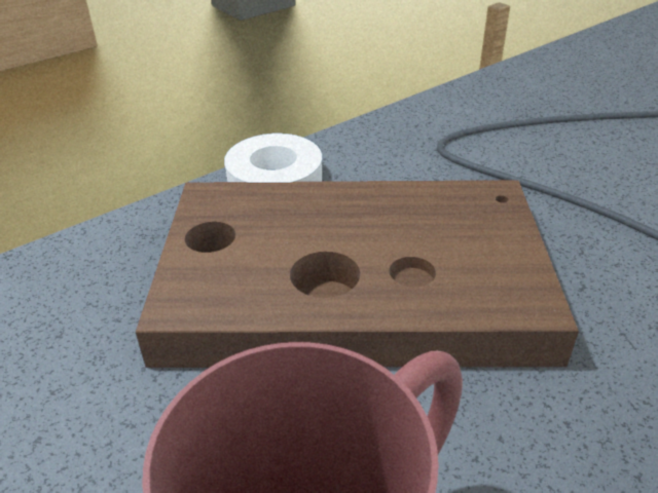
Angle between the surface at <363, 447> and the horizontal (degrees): 90
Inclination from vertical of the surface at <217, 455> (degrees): 0
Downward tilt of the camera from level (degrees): 39
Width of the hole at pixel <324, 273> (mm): 36
